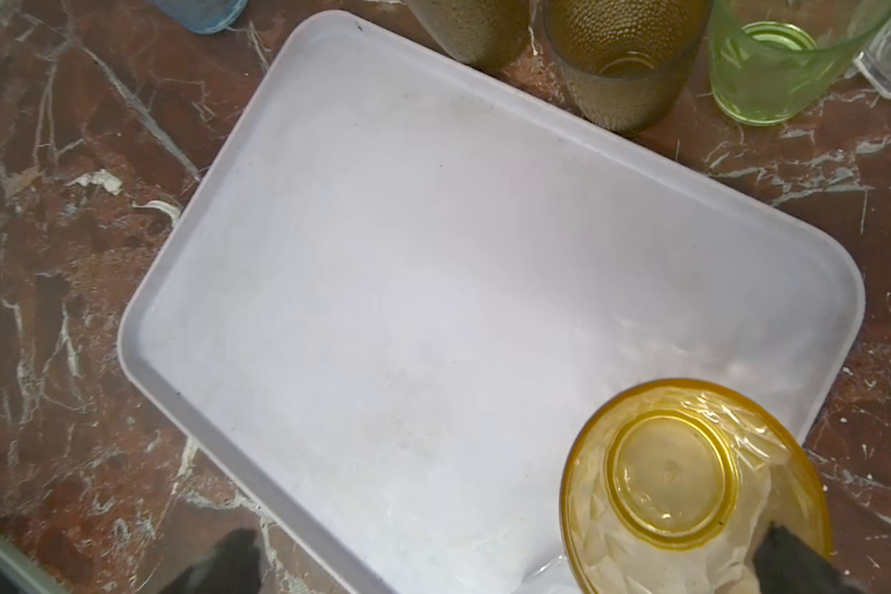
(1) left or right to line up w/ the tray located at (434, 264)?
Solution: left
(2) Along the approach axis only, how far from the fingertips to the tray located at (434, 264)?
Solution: around 8.3 inches
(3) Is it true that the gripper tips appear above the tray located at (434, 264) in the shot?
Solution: no
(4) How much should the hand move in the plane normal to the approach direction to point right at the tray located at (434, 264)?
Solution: left 1.7 inches, down 1.9 inches
